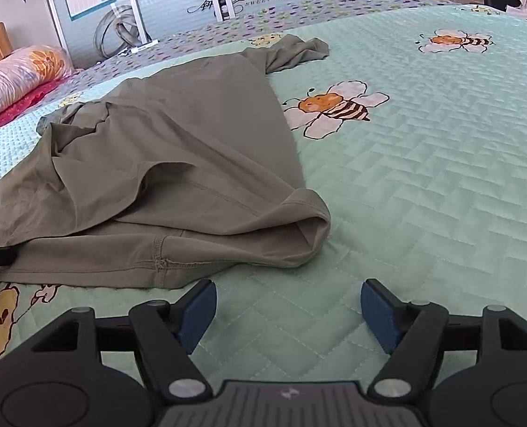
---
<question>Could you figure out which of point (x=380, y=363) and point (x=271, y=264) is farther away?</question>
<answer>Point (x=271, y=264)</answer>
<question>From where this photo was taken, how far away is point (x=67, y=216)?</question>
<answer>10.9 inches</answer>
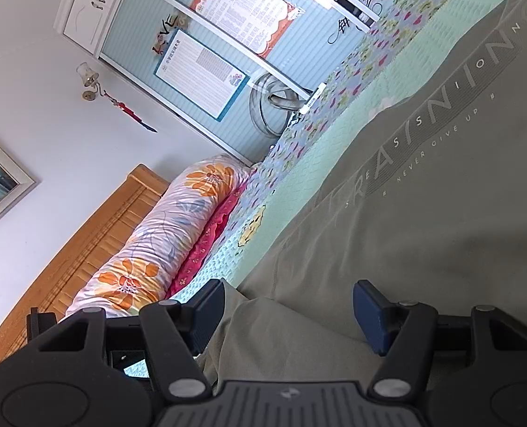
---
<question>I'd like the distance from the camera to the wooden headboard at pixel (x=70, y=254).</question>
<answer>52.3 inches</answer>
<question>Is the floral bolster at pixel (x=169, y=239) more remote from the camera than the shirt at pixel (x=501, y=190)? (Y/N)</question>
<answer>Y</answer>
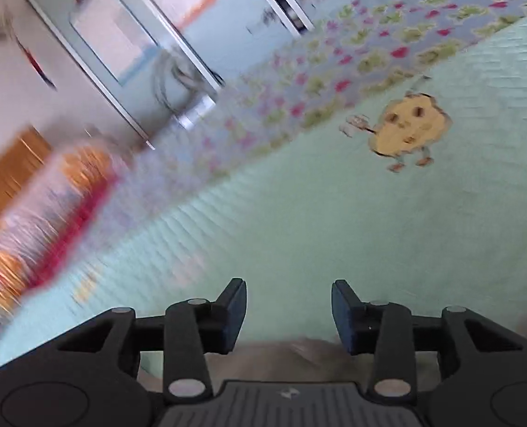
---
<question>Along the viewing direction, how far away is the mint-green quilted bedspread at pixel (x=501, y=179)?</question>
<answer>6.8 inches</answer>
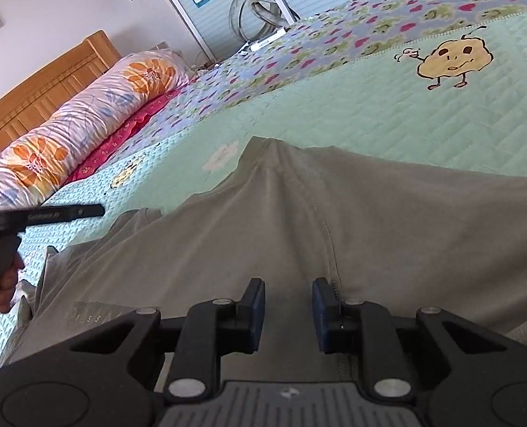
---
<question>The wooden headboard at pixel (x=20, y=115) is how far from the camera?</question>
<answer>47.5 inches</answer>
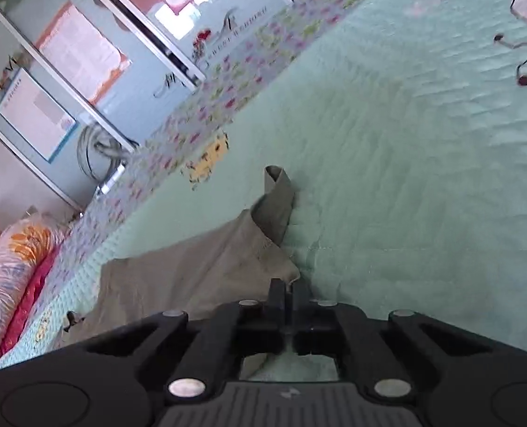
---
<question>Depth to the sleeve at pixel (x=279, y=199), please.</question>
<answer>8.6 inches</answer>
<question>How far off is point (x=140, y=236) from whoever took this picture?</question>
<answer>17.9 inches</answer>
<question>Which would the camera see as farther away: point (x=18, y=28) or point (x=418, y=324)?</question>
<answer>Point (x=18, y=28)</answer>
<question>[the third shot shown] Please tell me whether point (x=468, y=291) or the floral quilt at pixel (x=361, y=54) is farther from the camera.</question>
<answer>The floral quilt at pixel (x=361, y=54)</answer>
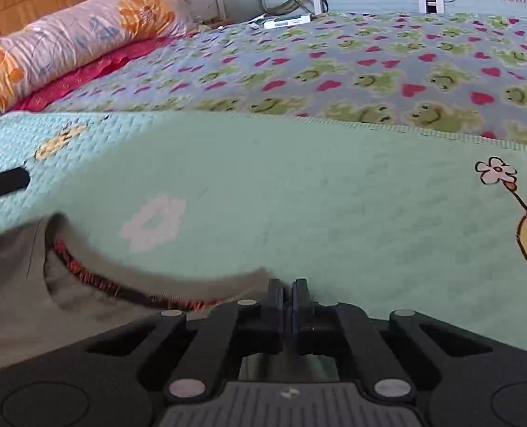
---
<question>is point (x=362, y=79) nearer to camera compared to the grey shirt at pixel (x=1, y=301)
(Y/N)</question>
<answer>N</answer>
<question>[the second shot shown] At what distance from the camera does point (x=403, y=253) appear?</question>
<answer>5.4 inches</answer>
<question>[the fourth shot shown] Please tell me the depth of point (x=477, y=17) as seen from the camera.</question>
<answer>11.9 inches</answer>
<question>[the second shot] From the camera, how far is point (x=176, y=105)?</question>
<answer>96.0 inches</answer>
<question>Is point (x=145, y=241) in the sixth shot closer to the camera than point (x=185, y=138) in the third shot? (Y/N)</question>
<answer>Y</answer>
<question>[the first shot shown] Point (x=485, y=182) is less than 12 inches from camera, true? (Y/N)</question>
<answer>Y</answer>
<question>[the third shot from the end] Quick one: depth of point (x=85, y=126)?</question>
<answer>40.3 inches</answer>
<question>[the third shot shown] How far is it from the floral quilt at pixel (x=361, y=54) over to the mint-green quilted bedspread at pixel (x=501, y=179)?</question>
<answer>16.0 inches</answer>
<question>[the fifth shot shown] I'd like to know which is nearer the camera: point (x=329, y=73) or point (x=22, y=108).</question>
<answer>Point (x=329, y=73)</answer>
